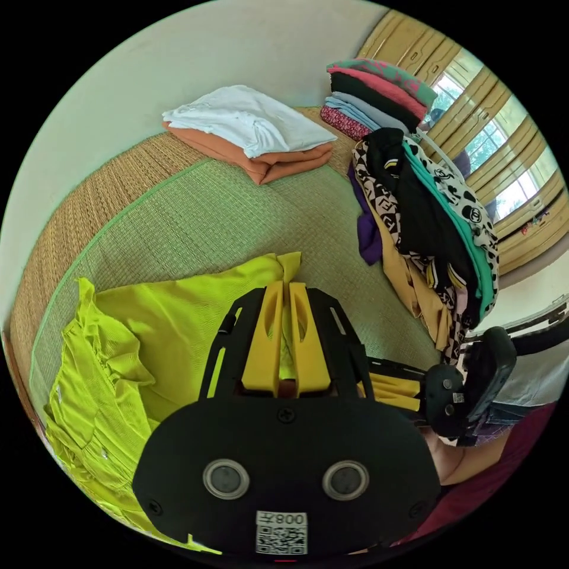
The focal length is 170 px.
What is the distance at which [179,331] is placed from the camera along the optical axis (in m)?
0.187

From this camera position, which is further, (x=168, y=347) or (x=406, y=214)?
(x=406, y=214)

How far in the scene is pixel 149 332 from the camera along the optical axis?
0.561ft

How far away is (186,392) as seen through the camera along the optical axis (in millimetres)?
166

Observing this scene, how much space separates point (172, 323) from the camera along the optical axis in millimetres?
187

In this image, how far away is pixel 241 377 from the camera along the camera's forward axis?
0.063 m

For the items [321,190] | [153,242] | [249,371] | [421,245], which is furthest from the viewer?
[321,190]

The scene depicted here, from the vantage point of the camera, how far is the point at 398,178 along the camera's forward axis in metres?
0.276

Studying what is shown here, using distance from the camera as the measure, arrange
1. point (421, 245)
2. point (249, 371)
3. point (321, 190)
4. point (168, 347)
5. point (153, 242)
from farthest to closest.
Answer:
point (321, 190) > point (421, 245) > point (153, 242) > point (168, 347) > point (249, 371)

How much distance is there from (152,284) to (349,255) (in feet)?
1.096

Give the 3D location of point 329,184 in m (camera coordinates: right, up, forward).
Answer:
(0.104, 0.257, 0.355)

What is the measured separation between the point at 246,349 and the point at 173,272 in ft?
0.680

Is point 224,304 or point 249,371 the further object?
point 224,304

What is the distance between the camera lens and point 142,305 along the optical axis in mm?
178

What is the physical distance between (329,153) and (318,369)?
20.00 inches

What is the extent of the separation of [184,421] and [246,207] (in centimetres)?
30.0

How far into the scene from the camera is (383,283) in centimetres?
30.5

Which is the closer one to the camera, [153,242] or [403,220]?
[153,242]

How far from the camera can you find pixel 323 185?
0.346 meters

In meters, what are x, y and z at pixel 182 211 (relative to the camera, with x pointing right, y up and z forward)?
(-0.180, 0.136, 0.238)

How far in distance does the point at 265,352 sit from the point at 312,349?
0.022m

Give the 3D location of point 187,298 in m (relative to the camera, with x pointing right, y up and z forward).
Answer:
(-0.133, -0.012, 0.201)

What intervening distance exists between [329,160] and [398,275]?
37.6cm
